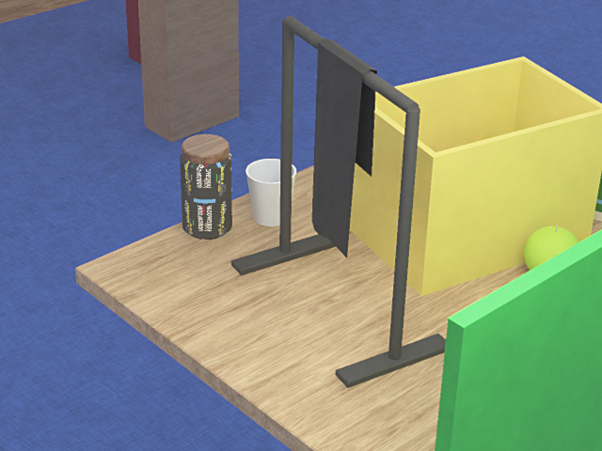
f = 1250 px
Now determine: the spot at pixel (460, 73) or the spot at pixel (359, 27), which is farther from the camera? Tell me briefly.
Probably the spot at pixel (359, 27).

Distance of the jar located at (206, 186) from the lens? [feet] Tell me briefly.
Roughly 5.9 ft.

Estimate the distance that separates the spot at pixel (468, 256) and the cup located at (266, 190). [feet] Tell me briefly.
Roughly 1.0 ft in a straight line.

